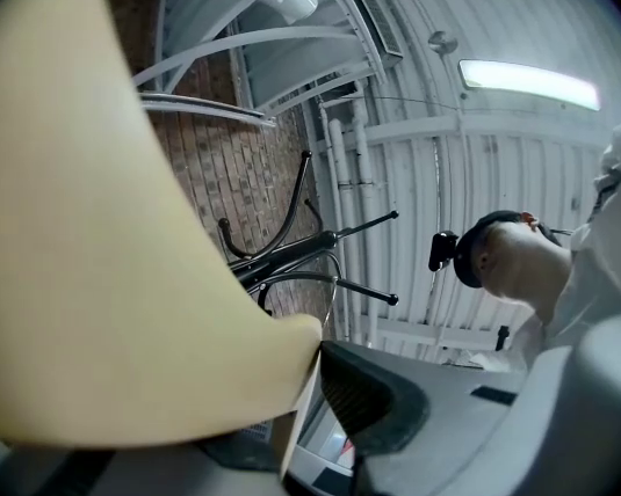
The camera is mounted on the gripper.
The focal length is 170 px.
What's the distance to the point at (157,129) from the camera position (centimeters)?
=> 43.1 centimeters.
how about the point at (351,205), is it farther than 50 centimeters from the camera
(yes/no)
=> Yes.
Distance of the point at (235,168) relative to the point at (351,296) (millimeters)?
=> 1387 millimeters.
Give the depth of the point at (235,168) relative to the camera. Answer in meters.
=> 0.753 meters.
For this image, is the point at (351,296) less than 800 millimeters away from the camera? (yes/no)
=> No.
